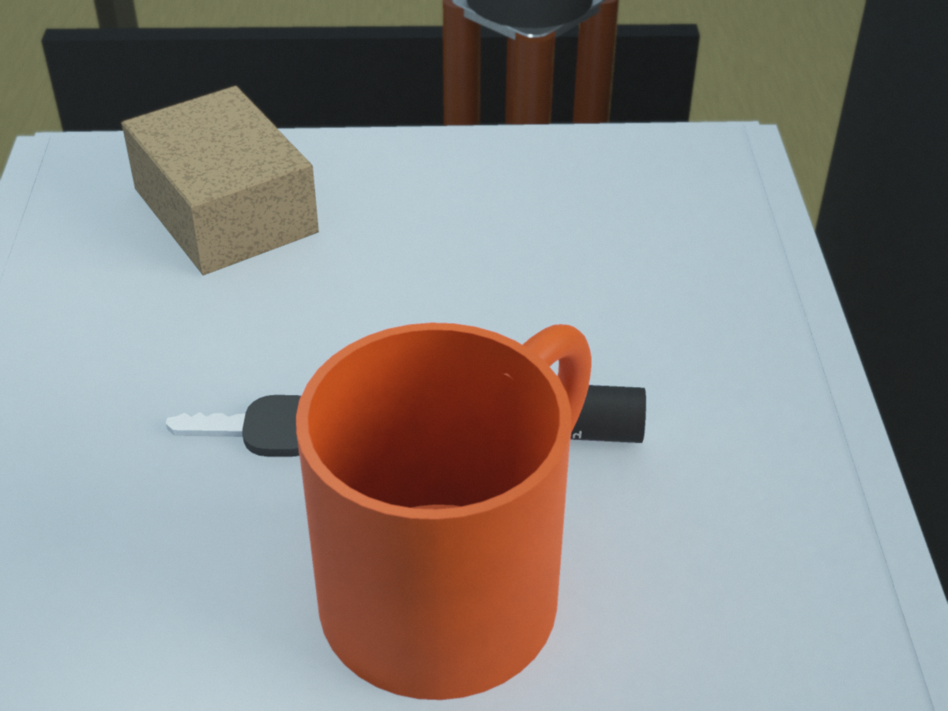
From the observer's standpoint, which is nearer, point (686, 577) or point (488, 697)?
point (488, 697)

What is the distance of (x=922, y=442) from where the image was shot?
1.004 m

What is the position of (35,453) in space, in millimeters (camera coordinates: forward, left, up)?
(440, 143, -32)

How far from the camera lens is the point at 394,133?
0.578 m

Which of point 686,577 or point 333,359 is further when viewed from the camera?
point 686,577

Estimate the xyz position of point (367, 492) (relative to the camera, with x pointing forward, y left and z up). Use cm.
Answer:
(40.4, 3.2, -4.1)

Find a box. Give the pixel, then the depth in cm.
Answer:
[221, 178], 49.7 cm

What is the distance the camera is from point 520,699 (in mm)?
374

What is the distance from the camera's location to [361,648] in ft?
1.206

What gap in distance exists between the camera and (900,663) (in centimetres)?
38.3

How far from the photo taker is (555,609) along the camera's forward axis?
0.389 m

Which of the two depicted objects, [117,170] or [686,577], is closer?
[686,577]

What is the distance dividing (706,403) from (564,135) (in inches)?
6.57

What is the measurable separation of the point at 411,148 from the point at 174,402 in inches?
6.67

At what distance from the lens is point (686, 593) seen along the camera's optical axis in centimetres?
40.0

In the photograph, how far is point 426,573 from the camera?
335 mm

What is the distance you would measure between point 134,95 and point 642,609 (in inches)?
34.51

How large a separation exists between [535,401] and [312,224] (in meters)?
0.183
